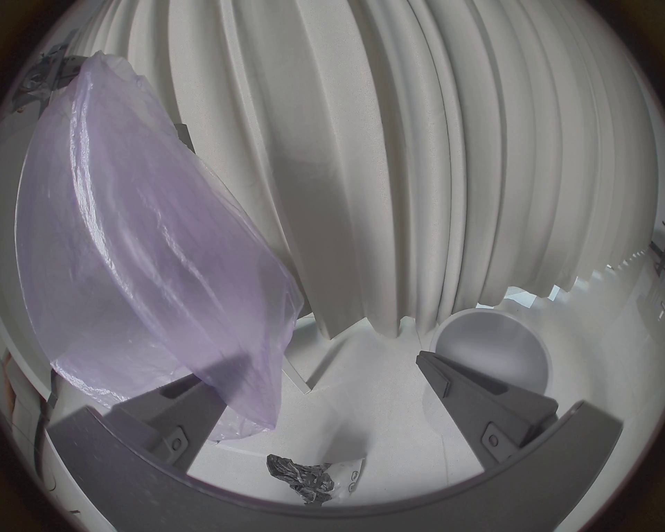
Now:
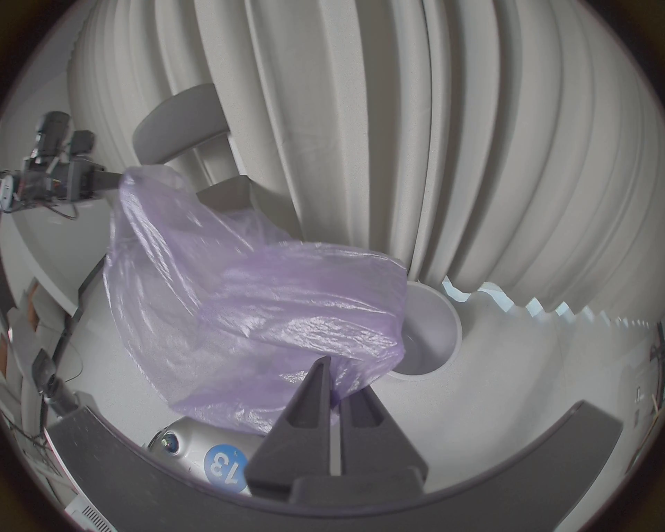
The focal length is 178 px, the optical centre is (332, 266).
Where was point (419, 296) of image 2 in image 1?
[478, 324]
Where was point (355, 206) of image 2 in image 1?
[370, 240]
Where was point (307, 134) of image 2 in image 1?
[302, 161]
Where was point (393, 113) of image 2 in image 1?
[400, 125]
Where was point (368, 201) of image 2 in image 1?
[393, 227]
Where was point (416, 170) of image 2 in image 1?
[441, 180]
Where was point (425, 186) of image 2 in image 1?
[452, 196]
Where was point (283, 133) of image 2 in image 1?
[274, 160]
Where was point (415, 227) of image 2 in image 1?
[446, 247]
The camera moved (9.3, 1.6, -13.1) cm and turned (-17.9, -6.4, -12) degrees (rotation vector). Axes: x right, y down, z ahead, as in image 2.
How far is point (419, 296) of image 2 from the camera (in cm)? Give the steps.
In image 1: (478, 324)
Lens distortion: too large to triangulate
Depth ~ 43.4 cm
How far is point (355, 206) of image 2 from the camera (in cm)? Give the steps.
In image 1: (370, 240)
Lens distortion: small
Without the rotation = (370, 240) rotated by (17.9, 6.4, 12) degrees = (408, 189)
Shift in x = 408 - 355 = 53 px
Pixels from centre = 408 - 332 = 76 px
Depth = (focal length * move right - pixels from centre * move ahead) / shift = (178 * 9.3 - 76 * (-13.1)) / 53 = (1655.4 - (-995.6)) / 53 = 2651 / 53 = 50.0 cm
